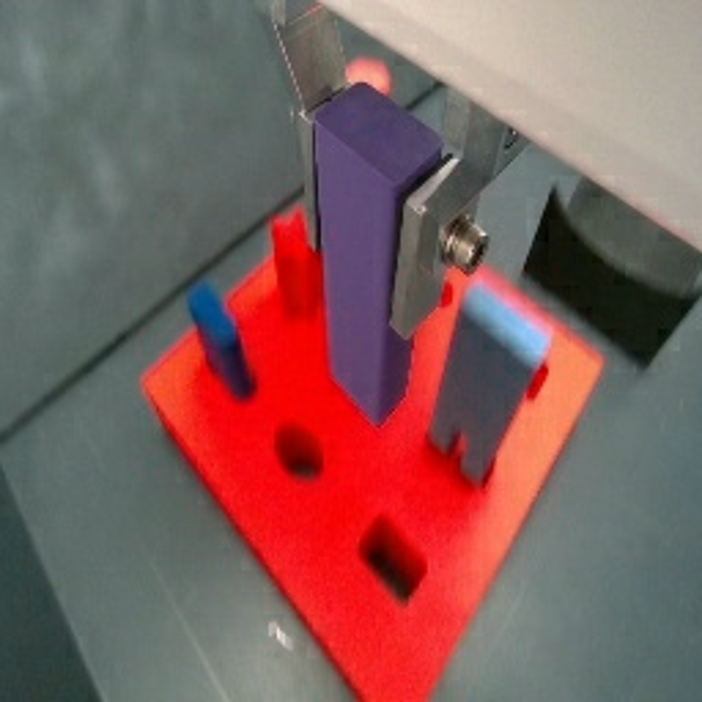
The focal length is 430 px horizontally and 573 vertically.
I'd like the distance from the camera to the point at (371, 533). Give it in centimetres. 26.1
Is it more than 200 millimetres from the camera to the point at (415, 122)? No.
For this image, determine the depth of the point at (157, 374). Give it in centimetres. 29.7
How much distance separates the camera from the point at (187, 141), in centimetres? 38.7
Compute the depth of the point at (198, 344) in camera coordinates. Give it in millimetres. 308
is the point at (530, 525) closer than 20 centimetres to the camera No.
